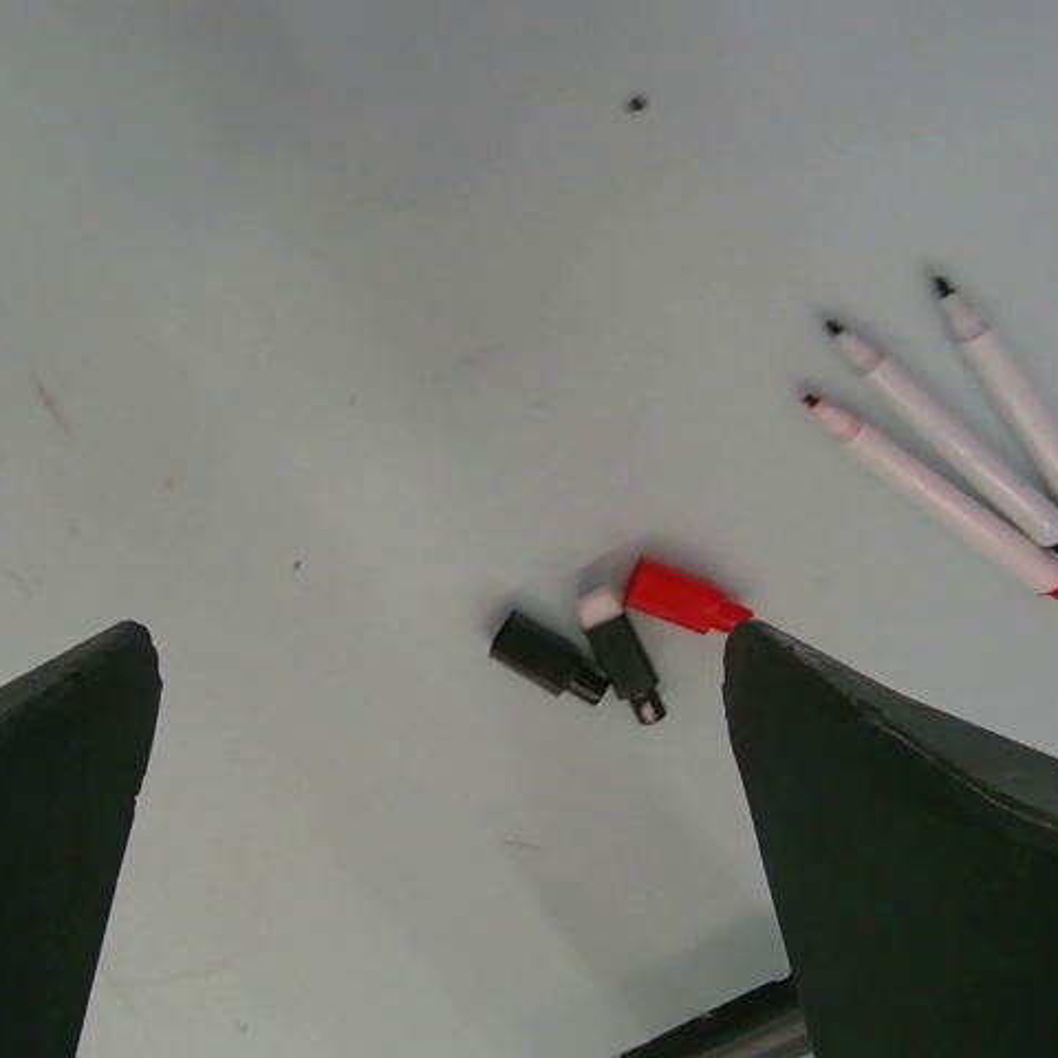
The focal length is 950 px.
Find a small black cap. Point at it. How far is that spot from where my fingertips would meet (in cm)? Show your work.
Where the fingertips would meet: pixel (437, 644), depth: about 14.9 cm
Small black cap: pixel (534, 651), depth: about 26.8 cm
Ahead = object depth - fingertip depth = 26.8 - 14.9 = 11.9 cm
Right of the fingertips: about 2.7 cm
Down from the fingertips: about 1.6 cm
Total distance = sqrt(ahead^2 + right^2 + down^2) = sqrt(11.9^2 + 2.7^2 + 1.6^2) = 12.3 cm
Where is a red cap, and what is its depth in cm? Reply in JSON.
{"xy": [671, 594], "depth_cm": 25.5}
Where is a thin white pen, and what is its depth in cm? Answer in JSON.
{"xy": [1015, 497], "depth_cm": 24.9}
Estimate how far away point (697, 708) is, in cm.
27.3
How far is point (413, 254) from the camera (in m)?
0.254
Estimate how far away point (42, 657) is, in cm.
29.3
